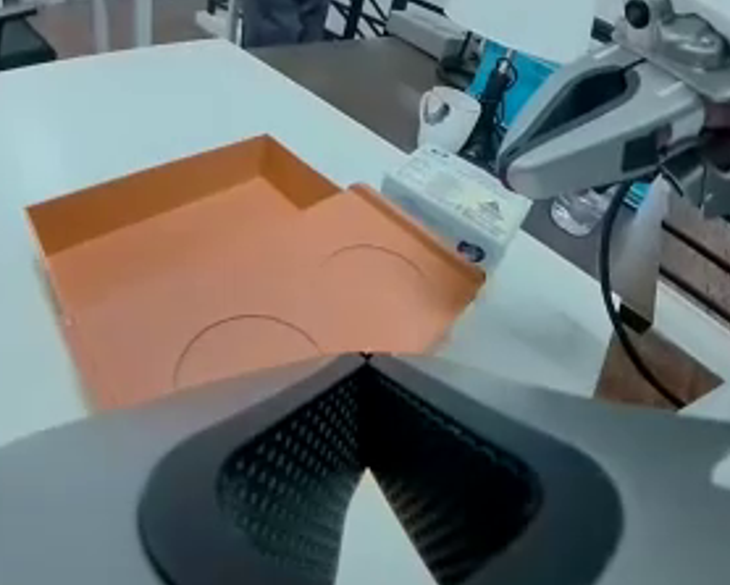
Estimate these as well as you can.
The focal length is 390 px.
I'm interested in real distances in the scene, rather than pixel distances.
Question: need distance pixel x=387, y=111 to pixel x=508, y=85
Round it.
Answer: About 20 cm.

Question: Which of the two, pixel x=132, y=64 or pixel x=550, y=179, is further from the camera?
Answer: Pixel x=132, y=64.

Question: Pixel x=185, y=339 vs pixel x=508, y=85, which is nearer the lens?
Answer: Pixel x=185, y=339.

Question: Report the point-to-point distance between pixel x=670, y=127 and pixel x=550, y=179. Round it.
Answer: About 7 cm.

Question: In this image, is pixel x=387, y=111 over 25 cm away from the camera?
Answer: Yes.

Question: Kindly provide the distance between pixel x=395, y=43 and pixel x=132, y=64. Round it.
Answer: About 68 cm.

